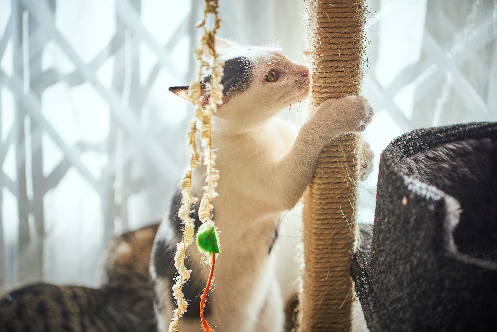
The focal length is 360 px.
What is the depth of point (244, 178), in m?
0.348
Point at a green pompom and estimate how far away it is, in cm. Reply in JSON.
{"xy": [207, 238], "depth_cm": 26.3}
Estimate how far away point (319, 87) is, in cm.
34.5
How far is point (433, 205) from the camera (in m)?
0.219
